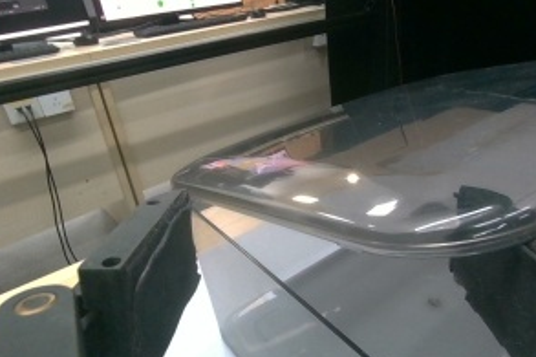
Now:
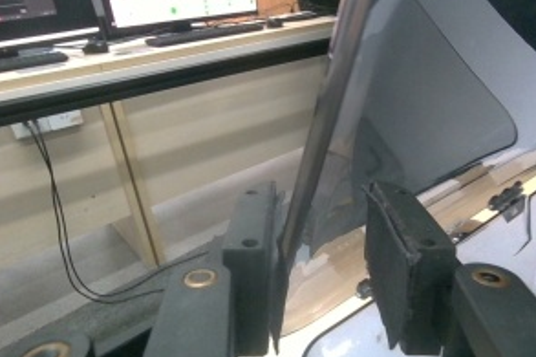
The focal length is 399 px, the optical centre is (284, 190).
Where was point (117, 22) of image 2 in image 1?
[107, 16]
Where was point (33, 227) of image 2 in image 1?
[30, 210]
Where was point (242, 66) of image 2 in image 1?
[221, 51]
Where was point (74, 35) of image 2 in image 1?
[65, 29]
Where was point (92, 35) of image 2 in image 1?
[82, 28]
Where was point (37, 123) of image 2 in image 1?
[31, 109]
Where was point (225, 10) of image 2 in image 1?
[210, 2]
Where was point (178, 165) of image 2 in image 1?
[168, 151]
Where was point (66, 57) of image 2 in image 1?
[58, 49]
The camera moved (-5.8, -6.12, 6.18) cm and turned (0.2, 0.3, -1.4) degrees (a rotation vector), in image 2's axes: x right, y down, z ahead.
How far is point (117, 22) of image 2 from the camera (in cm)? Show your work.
Same point in image 1: (107, 16)
Lens distortion: small
Corrected for the turn = (107, 16) rotated by (-0.2, -0.3, 1.4) degrees = (109, 13)
Shift in y = 13 - 22 = -9 px, too small to triangulate
Estimated depth ~ 140.1 cm
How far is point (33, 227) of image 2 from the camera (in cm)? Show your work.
Same point in image 1: (30, 210)
Lens distortion: small
Corrected for the turn = (30, 210) rotated by (-0.2, -0.3, 1.4) degrees = (27, 205)
Shift in y = 205 - 227 = -22 px
Pixels from centre = 205 - 190 = 15 px
Depth = (focal length * move down - pixels from centre * move ahead) / shift = (399 * (-6.12) - 15 * 6.18) / (-22) = (-2441.88 - 92.7) / (-22) = -2534.58 / (-22) = 115.2 cm
